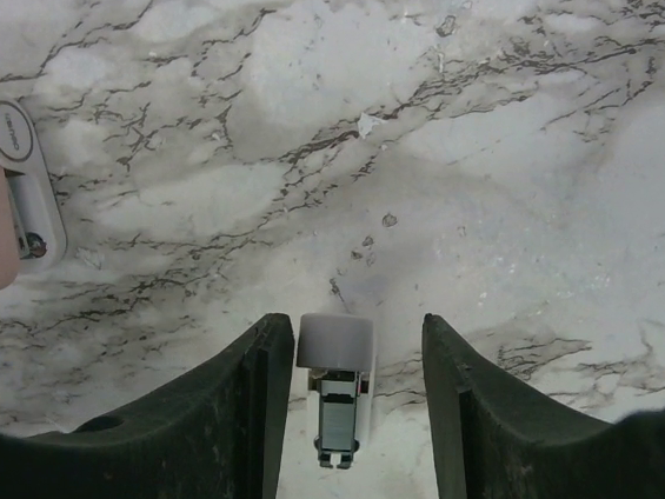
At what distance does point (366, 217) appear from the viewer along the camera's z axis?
0.200 metres

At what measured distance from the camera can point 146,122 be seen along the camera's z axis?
0.196 metres

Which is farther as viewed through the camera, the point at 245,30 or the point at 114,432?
the point at 245,30

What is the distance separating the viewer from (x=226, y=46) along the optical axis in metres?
0.186

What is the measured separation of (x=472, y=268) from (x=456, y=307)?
0.70 inches

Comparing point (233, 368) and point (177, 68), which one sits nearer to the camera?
point (233, 368)

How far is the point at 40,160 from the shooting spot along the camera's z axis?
20.1 centimetres

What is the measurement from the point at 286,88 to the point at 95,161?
0.078 m

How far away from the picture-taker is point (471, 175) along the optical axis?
192mm

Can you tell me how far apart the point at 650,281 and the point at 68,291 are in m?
0.239

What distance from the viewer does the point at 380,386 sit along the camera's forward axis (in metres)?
0.221

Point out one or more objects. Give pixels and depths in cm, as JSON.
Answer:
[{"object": "slim white bar-shaped stapler", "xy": [337, 387], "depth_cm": 20.4}]

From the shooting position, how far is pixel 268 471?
115mm

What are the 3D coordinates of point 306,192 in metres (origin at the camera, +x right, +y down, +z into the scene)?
(-0.010, -0.022, 0.199)

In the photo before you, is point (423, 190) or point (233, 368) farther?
point (423, 190)

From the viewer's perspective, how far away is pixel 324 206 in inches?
7.86

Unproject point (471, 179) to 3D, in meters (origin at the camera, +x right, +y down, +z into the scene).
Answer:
(0.053, -0.027, 0.192)

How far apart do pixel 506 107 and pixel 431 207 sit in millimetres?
46
